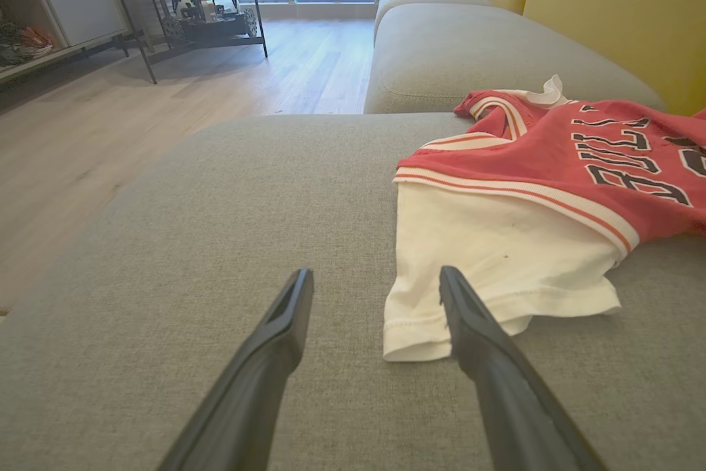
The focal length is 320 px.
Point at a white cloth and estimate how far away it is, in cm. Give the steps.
Position in the image: (533, 259)
Edge pixels: (397, 271), (616, 295)
Size in pixels = √((616 − 397)² + (295 − 271)²) = 220 px
True size ≈ 11.7 cm
Depth = focal length × true size ÷ size in pixels = 320 × 11.7 ÷ 220 = 17.0 cm
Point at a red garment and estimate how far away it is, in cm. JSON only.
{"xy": [654, 174], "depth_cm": 23.6}
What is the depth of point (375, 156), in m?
0.299
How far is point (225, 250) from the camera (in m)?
0.216
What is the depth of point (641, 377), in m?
0.147
